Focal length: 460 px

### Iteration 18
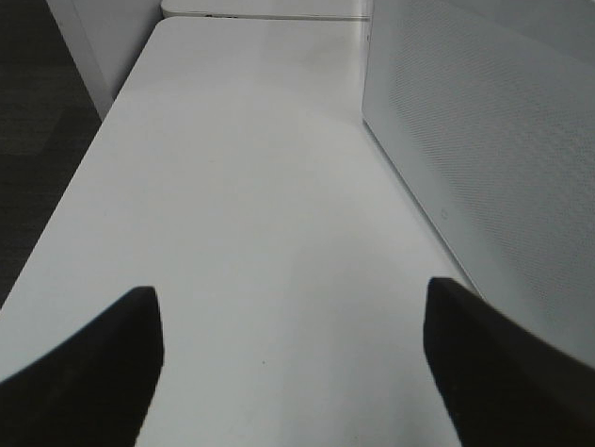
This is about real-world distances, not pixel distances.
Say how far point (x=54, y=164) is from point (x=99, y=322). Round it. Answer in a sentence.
The estimated distance from point (x=99, y=322) to point (x=54, y=164) is 179 centimetres.

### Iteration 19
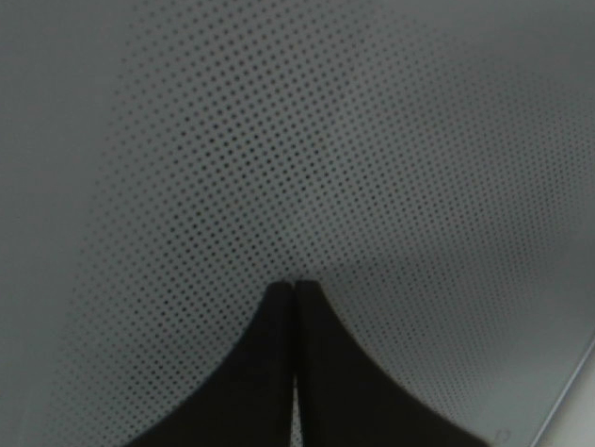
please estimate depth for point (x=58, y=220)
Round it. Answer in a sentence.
Point (x=58, y=220) sits 10 centimetres from the camera.

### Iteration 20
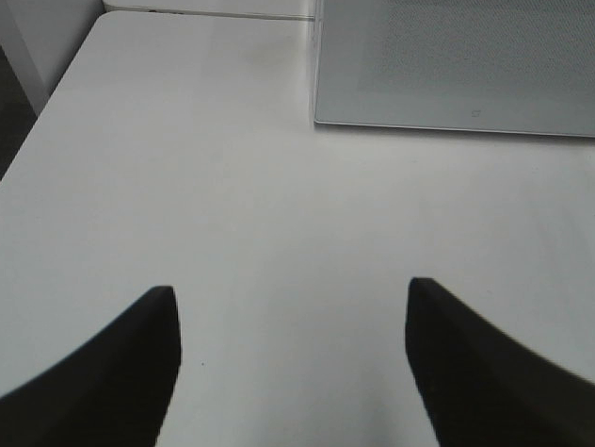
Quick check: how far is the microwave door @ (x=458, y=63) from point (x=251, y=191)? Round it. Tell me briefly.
Straight-line distance, the microwave door @ (x=458, y=63) to point (x=251, y=191): 26 centimetres.

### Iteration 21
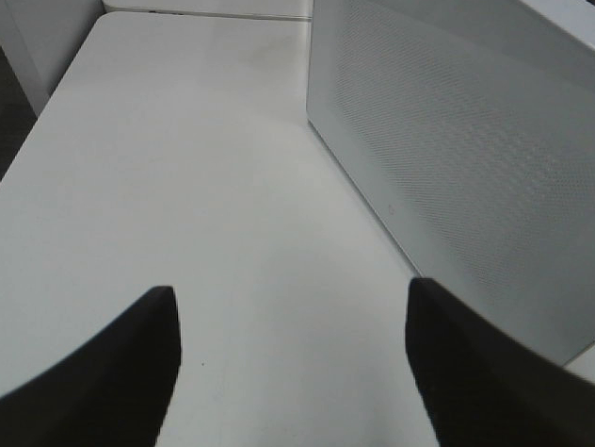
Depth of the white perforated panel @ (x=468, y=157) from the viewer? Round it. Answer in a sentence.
The depth of the white perforated panel @ (x=468, y=157) is 31 centimetres.
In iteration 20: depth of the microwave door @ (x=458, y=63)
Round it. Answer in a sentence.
In camera coordinates, the microwave door @ (x=458, y=63) has a depth of 49 centimetres.

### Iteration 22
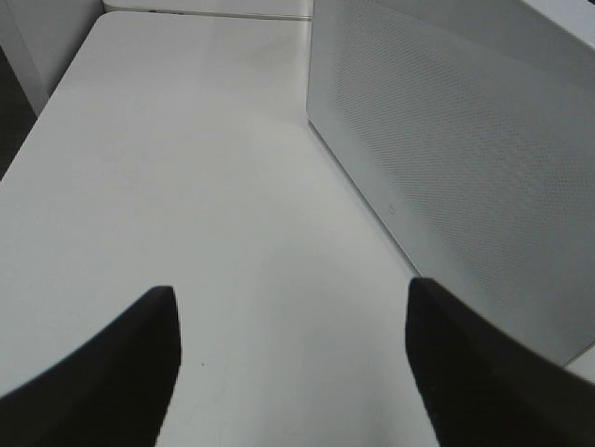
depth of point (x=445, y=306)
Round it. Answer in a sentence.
From where the picture was taken, point (x=445, y=306) is about 10 centimetres away.
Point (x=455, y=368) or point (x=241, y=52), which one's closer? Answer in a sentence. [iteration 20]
The nearer to the camera, of point (x=241, y=52) and point (x=455, y=368), is point (x=455, y=368).
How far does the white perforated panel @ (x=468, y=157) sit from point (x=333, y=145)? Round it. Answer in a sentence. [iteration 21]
The distance separating point (x=333, y=145) and the white perforated panel @ (x=468, y=157) is roughly 21 centimetres.
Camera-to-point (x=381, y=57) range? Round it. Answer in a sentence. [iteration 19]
Judging by eye, point (x=381, y=57) is 11 centimetres from the camera.
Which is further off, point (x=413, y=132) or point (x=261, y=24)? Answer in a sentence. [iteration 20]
Of the two, point (x=413, y=132) and point (x=261, y=24), the farther is point (x=261, y=24).
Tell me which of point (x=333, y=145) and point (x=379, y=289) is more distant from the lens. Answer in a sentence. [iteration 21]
Checking point (x=333, y=145) against point (x=379, y=289), the farther from the camera turns out to be point (x=333, y=145).
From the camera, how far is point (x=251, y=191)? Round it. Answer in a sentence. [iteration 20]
Point (x=251, y=191) sits 50 centimetres from the camera.
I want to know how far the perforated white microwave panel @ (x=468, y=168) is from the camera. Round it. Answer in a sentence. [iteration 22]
Seen from the camera, the perforated white microwave panel @ (x=468, y=168) lies at a depth of 31 centimetres.
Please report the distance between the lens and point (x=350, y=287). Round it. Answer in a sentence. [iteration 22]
Point (x=350, y=287) is at a depth of 41 centimetres.
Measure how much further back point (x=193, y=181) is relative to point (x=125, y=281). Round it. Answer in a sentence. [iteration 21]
The depth offset of point (x=193, y=181) relative to point (x=125, y=281) is 8 centimetres.
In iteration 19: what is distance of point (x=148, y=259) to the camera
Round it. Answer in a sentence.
Point (x=148, y=259) lies at roughly 11 centimetres from the camera.
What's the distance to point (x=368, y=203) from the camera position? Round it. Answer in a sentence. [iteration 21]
The estimated depth of point (x=368, y=203) from the camera is 47 centimetres.
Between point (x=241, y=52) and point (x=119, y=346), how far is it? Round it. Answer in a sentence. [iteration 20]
Point (x=241, y=52) lies at a distance from point (x=119, y=346) of about 66 centimetres.
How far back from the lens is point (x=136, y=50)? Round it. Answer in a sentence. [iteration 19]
Point (x=136, y=50) lies at roughly 9 centimetres from the camera.
